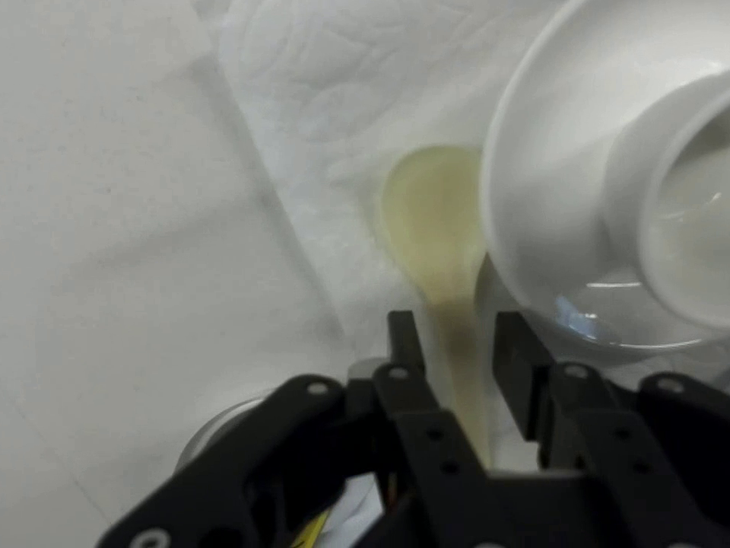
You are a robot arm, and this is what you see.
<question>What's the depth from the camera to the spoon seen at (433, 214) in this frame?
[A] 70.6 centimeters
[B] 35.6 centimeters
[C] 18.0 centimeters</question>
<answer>C</answer>
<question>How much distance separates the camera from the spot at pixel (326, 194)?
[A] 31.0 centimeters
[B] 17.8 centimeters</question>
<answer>B</answer>
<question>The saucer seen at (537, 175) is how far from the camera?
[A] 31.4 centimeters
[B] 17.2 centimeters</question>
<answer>B</answer>
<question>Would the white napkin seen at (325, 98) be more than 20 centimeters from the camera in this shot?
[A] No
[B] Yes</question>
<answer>A</answer>
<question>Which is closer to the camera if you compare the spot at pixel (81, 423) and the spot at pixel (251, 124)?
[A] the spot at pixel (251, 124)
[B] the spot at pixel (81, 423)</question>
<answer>A</answer>
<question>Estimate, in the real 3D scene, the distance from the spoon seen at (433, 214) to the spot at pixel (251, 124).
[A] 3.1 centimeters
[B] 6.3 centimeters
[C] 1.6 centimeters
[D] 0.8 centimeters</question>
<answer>B</answer>
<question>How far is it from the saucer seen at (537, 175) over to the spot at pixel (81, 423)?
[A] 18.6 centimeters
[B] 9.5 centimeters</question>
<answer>A</answer>
